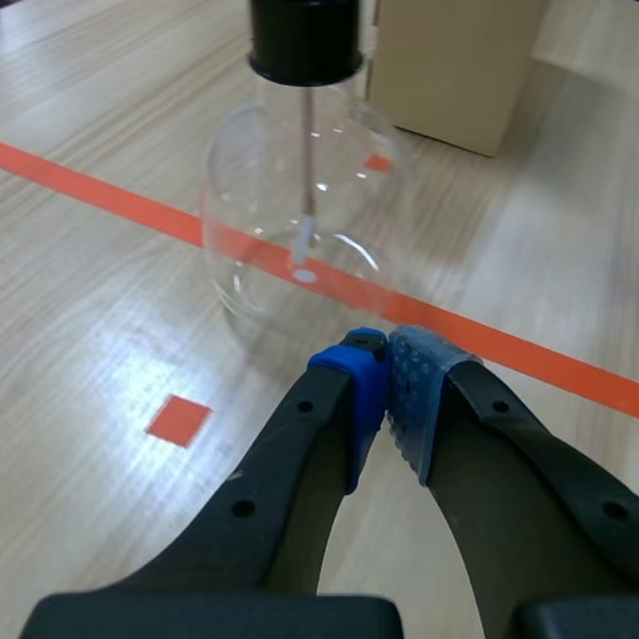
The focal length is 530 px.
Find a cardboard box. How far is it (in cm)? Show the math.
Pixel: (453, 59)
Endpoints: (376, 37), (524, 79)
Size in pixels = √((524 − 376)² + (79 − 37)²) = 154 px
Real size ≈ 9.6 cm
Depth = focal length × real size / size in pixels = 530 × 9.6 / 154 = 33.0 cm
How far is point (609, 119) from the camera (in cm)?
39.7
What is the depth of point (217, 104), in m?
0.375
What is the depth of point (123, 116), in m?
0.359
